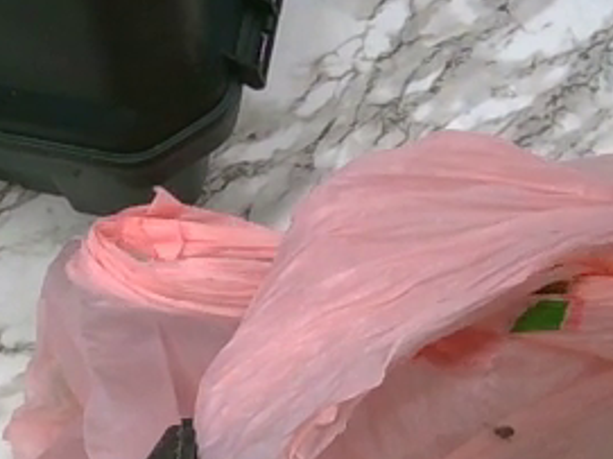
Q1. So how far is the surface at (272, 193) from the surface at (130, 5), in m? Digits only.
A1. 0.171

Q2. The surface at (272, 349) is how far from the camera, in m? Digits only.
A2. 0.131

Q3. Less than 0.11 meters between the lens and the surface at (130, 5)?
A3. No

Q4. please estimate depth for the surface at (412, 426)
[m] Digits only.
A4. 0.163

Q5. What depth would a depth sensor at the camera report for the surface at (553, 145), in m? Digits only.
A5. 0.413

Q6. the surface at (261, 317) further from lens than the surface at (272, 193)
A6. No

